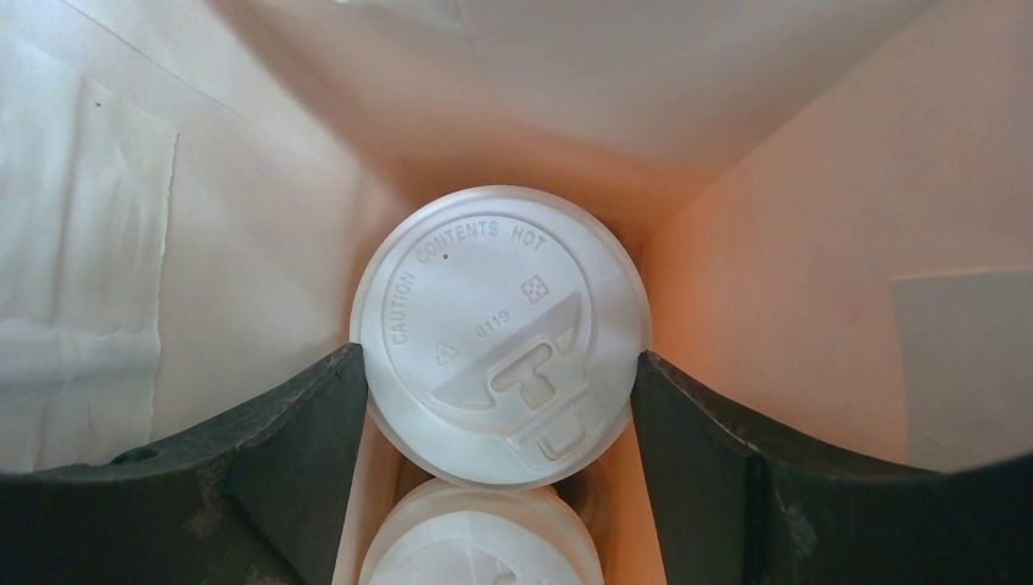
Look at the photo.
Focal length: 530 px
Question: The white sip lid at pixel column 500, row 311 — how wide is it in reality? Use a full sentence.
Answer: To grasp the white sip lid at pixel column 500, row 311, the gripper must open about 77 millimeters.

